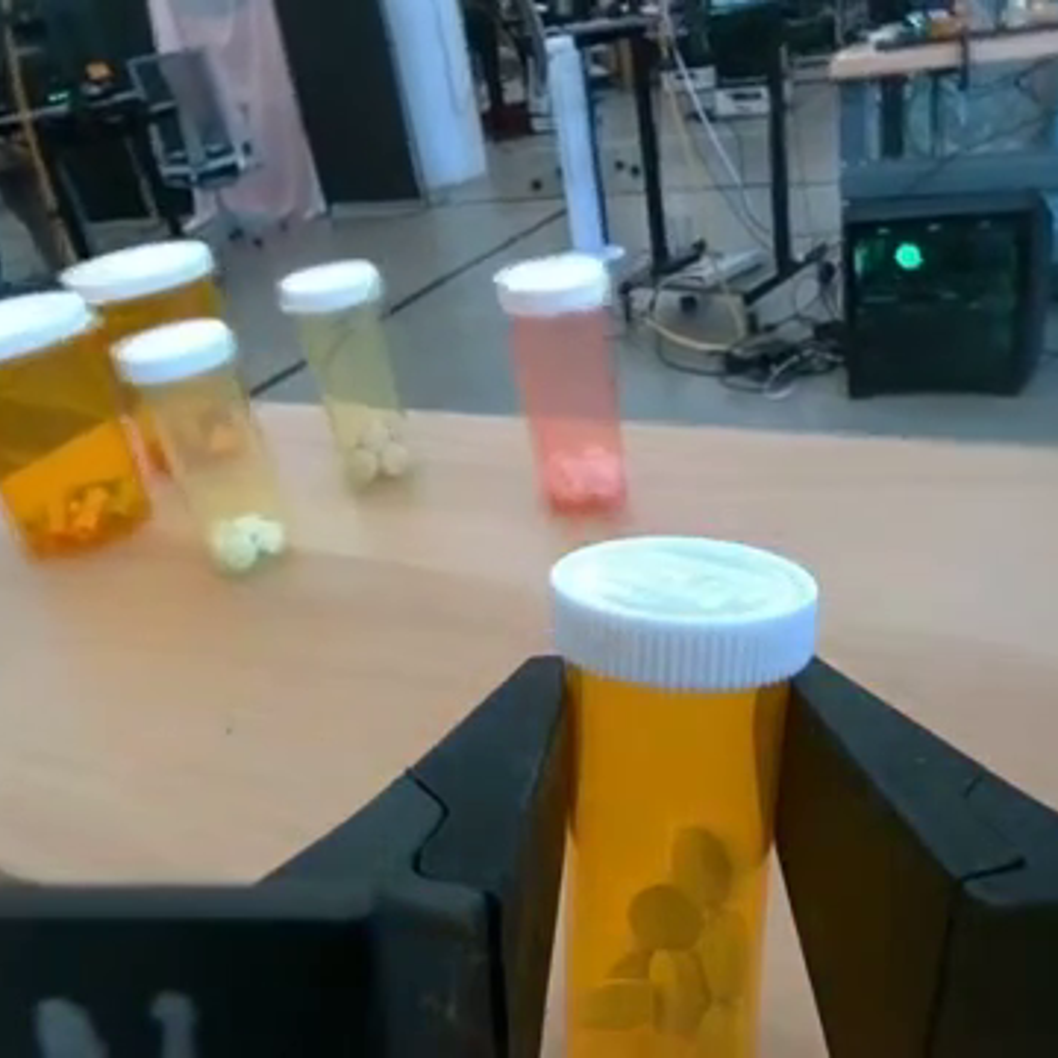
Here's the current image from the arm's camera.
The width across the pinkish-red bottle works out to 1 in.
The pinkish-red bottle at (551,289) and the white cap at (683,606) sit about 6 in from each other.
